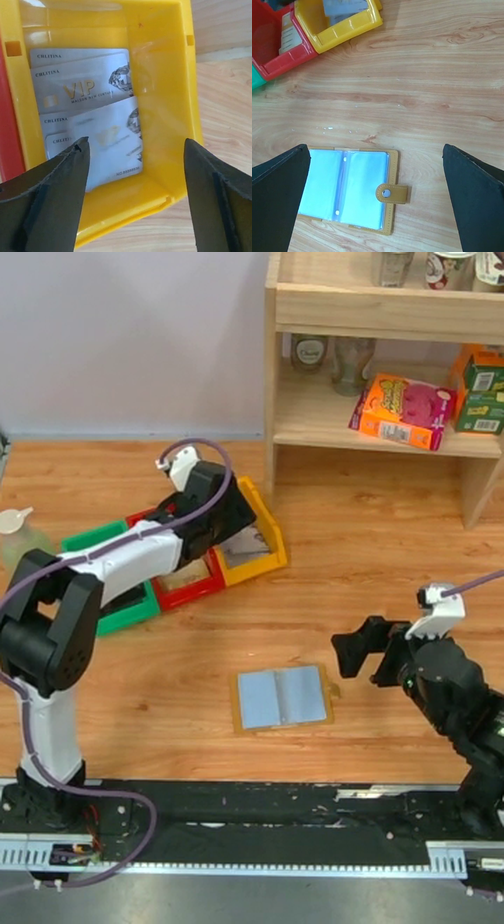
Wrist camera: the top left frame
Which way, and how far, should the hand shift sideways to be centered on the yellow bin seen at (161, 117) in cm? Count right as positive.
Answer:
2.0
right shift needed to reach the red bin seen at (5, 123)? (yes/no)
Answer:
No.
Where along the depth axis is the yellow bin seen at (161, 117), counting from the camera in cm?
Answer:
20.9
